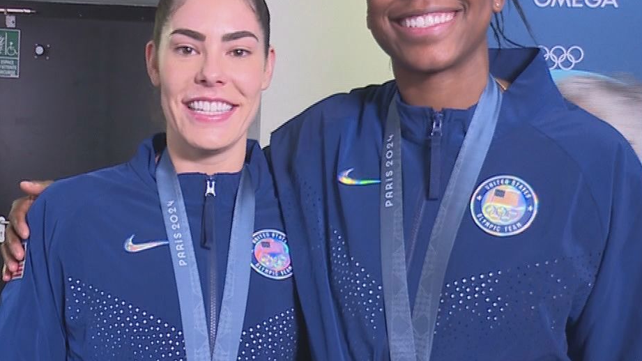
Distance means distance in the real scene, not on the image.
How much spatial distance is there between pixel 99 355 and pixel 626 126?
1967 mm

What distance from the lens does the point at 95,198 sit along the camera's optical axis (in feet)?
5.28

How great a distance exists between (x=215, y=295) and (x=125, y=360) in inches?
6.8

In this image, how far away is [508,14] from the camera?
3.01 meters

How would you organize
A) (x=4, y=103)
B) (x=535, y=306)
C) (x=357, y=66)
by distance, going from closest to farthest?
(x=535, y=306) < (x=357, y=66) < (x=4, y=103)

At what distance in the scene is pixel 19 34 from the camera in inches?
271

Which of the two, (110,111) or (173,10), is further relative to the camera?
(110,111)

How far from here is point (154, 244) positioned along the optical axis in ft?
5.18

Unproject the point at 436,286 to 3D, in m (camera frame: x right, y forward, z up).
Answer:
(0.17, 1.46, -0.15)

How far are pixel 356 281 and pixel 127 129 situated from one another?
5642 millimetres

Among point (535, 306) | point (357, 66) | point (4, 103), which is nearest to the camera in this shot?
point (535, 306)

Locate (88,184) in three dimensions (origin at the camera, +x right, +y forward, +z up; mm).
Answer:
(-384, 1637, -6)

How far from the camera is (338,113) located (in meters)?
1.70

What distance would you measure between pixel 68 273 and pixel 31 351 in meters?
0.14

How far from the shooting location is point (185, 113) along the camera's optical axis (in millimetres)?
1623

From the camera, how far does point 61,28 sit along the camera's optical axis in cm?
691

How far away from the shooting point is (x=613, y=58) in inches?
120

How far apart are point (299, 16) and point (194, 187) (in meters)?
2.65

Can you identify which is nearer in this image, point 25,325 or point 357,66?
point 25,325

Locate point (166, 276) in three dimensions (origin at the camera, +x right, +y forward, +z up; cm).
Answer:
(-24, 156, -15)

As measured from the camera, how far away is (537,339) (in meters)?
1.45

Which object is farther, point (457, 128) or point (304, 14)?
point (304, 14)

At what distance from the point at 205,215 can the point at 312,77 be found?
2.65m
